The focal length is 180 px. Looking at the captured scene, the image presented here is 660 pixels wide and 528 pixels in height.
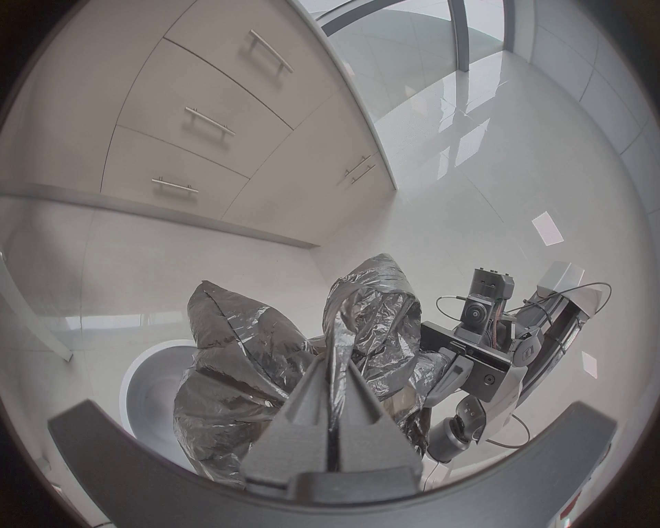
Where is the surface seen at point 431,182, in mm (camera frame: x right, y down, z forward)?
(636, -514, 958)

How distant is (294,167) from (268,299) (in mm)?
571

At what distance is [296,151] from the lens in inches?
21.78

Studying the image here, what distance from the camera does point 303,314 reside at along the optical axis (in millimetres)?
916

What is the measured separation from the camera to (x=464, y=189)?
85.6cm

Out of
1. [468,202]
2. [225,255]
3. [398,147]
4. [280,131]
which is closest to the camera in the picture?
[280,131]

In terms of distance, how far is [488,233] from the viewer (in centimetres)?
78.5

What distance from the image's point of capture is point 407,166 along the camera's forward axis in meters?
1.033

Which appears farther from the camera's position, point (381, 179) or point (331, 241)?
point (331, 241)

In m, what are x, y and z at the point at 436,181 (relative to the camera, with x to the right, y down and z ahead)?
(0.665, -0.517, 0.942)

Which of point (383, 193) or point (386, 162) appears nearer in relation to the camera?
point (386, 162)

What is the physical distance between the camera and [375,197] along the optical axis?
106.6cm

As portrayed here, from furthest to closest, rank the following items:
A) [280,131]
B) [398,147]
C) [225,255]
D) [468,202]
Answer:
[398,147], [468,202], [225,255], [280,131]

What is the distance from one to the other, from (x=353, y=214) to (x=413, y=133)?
2.467 feet

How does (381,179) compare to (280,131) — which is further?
(381,179)

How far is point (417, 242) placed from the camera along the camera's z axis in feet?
3.270

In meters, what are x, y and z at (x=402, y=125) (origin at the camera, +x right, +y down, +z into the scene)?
(0.535, -1.023, 1.047)

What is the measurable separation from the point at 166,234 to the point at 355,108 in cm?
81.7

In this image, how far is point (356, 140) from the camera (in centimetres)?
61.6

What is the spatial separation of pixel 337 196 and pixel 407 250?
52.5 centimetres

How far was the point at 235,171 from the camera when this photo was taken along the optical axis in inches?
19.88

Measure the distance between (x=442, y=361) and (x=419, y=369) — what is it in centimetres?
2.9

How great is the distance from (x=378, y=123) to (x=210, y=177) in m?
1.300
